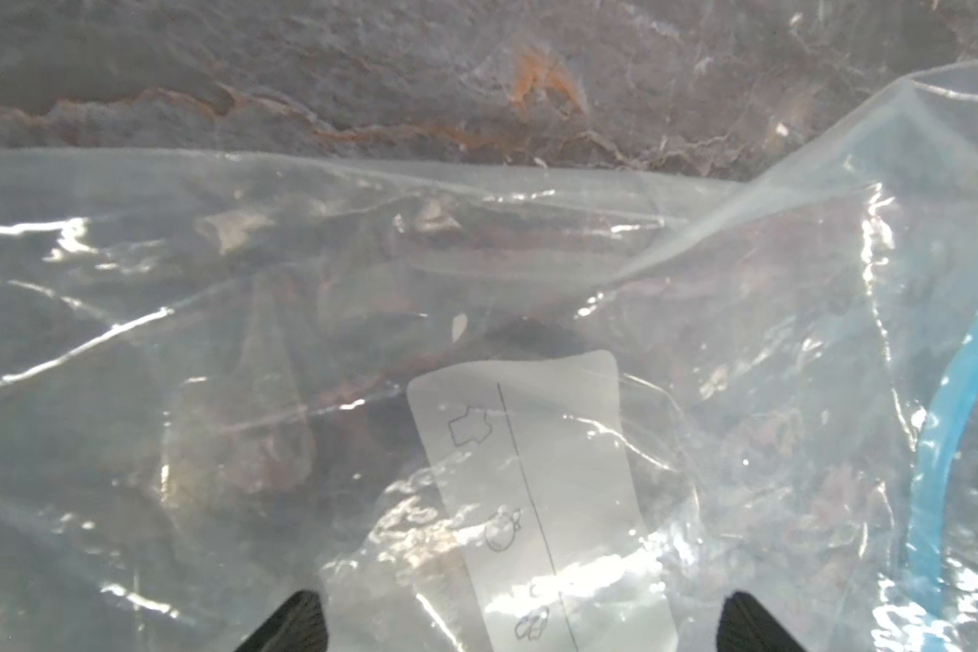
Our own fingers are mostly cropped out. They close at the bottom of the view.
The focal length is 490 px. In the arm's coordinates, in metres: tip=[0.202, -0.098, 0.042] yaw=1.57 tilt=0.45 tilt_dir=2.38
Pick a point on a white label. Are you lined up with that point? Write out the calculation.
White label: at (516, 423)
Where the gripper would land: (467, 530)
Offset right in the picture: about 0.013 m
Offset up in the picture: about 0.026 m
Picture right, in the arm's axes = (cos(yaw), sin(yaw)) = (cos(1.57), sin(1.57)) = (0.001, 1.000)
Picture up, in the arm's axes = (-sin(yaw), cos(yaw)) = (-1.000, 0.001)
Move = offset right * picture right + offset up * picture up = 0.013 * (0.001, 1.000) + 0.026 * (-1.000, 0.001) = (-0.026, 0.013) m
Target = tip + move = (0.202, -0.098) + (-0.026, 0.013) = (0.176, -0.085) m
Distance to move = sqrt((-0.026)^2 + 0.013^2) = 0.029 m
Lined up (within 0.02 m)? 0.029 >= 0.02, so no
